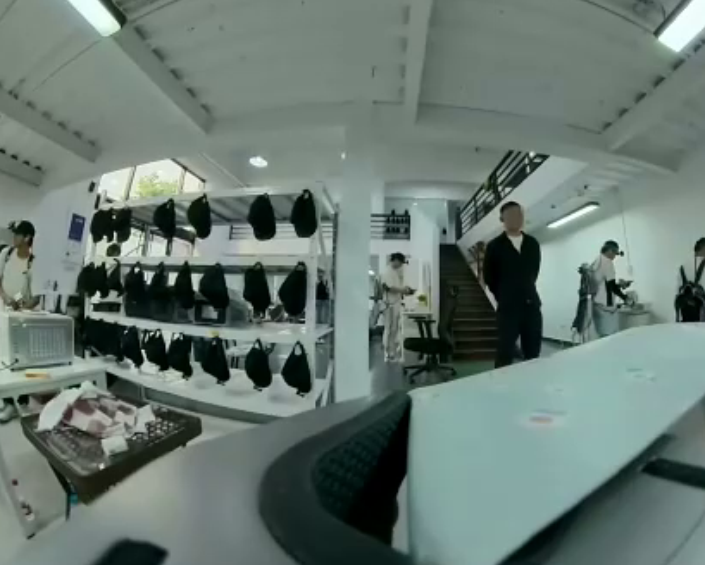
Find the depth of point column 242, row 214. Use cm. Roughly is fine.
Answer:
Roughly 200 cm
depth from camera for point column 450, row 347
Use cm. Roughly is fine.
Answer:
Roughly 270 cm
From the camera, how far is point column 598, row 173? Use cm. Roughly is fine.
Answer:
Roughly 227 cm
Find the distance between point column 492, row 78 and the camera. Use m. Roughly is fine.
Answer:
Roughly 1.42 m
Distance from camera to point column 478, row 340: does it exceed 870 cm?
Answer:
No
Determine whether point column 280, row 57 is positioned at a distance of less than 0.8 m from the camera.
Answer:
No
